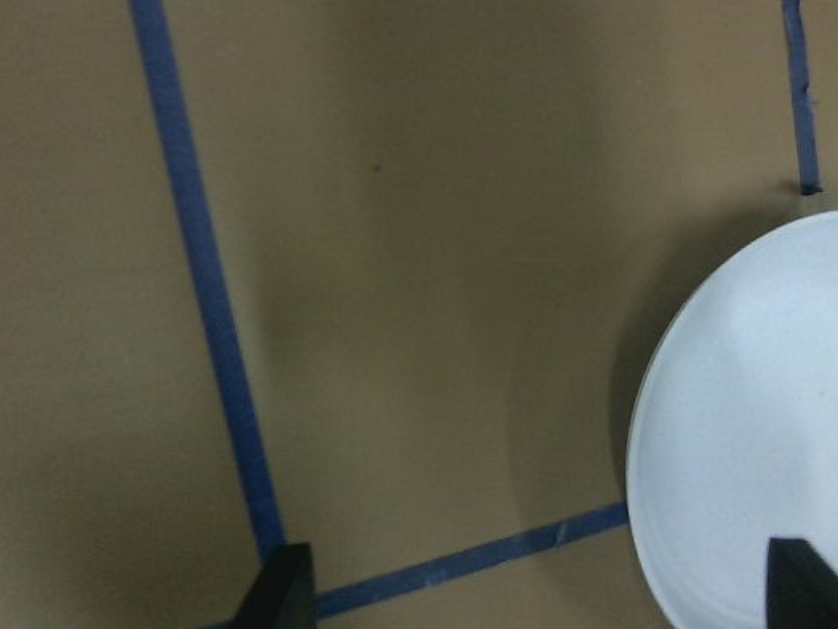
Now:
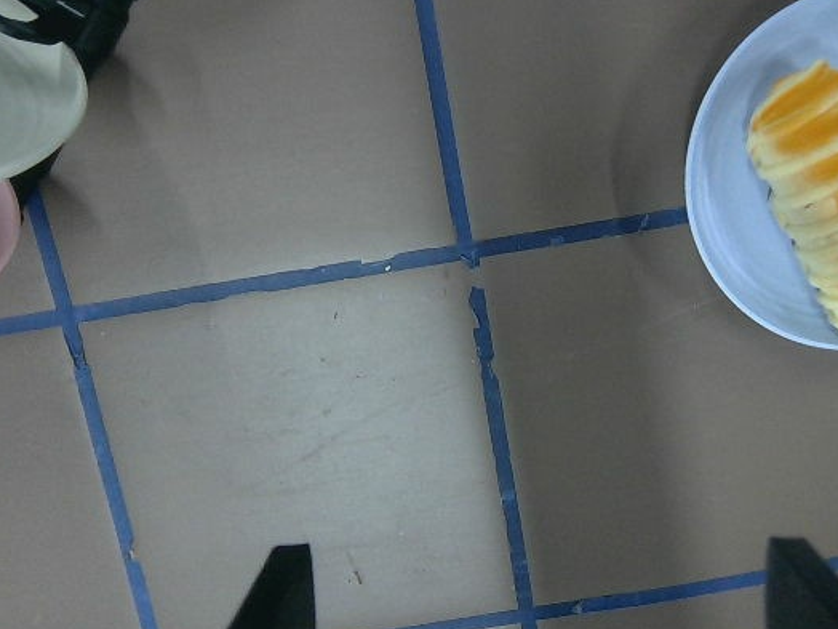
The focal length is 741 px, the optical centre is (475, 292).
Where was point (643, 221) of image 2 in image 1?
[560, 532]
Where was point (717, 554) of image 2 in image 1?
out of view
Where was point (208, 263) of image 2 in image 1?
out of view
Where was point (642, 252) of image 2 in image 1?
[558, 577]
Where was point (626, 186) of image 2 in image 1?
[532, 486]
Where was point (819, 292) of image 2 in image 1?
hidden
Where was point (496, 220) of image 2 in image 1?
[339, 560]
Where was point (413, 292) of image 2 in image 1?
out of view
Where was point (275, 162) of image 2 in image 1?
out of view
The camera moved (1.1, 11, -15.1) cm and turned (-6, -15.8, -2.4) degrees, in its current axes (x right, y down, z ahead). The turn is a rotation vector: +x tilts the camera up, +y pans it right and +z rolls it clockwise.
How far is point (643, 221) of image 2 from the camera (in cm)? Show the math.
In image 1: (560, 532)
Lens distortion: small
Corrected for the turn = (560, 532) rotated by (6, 15.8, 2.4) degrees = (764, 470)
Shift in y = 470 - 221 = 249 px
Pixels from centre = 470 - 292 = 178 px
Depth = (focal length * move down - pixels from centre * move ahead) / shift = (741 * 11 - 178 * (-15.1)) / 249 = (8151 - (-2687.8)) / 249 = 10838.8 / 249 = 43.5 cm
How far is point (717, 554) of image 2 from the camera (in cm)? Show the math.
In image 1: out of view, so can't triangulate
Depth: about 47.4 cm
